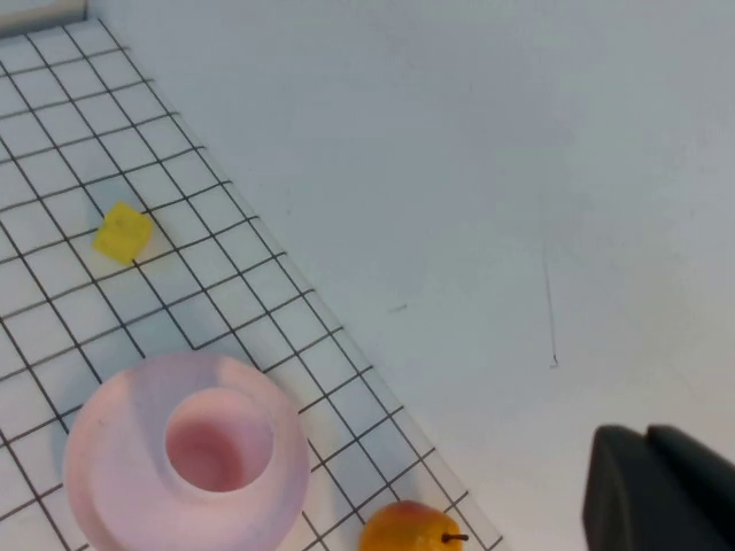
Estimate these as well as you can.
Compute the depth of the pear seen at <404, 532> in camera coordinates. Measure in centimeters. 53.7 centimeters.
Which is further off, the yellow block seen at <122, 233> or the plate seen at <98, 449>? The yellow block.
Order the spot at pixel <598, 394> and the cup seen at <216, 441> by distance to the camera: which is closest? The spot at pixel <598, 394>.
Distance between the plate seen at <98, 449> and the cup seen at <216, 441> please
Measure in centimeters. 8.9 centimeters.
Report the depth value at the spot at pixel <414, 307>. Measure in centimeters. 57.7 centimeters.
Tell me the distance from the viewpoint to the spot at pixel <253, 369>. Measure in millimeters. 615 millimeters.
